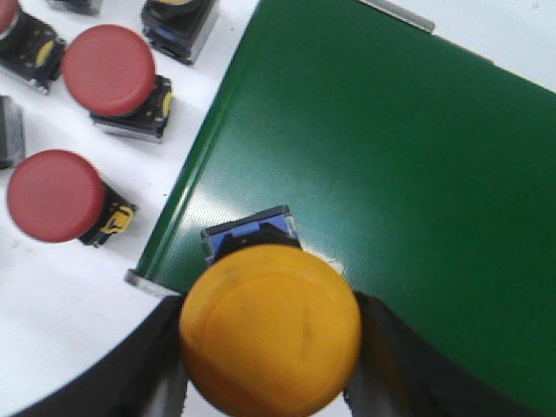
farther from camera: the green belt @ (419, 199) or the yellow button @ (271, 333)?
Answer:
the green belt
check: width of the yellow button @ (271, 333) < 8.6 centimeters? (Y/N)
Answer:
Y
